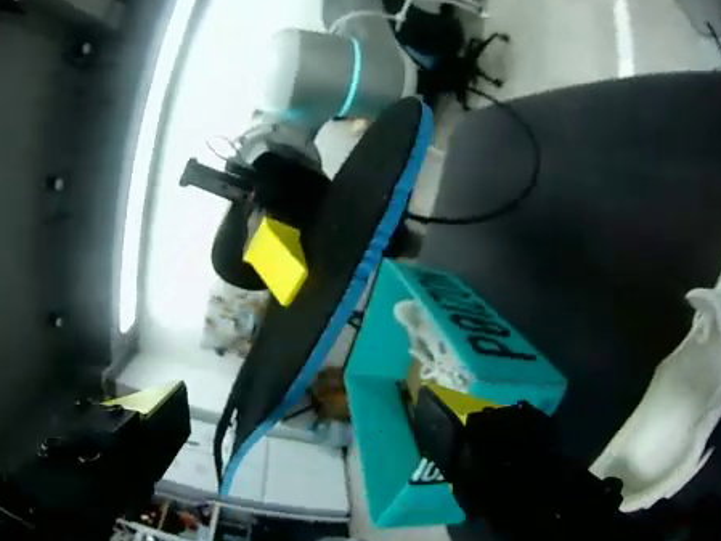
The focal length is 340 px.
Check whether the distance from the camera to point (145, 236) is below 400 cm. Yes.
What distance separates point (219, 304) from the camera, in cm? Around 323.0 cm.
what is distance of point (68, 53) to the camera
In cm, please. Around 155.7 cm.
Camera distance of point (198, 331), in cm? Around 331.4 cm.
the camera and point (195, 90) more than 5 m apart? No.
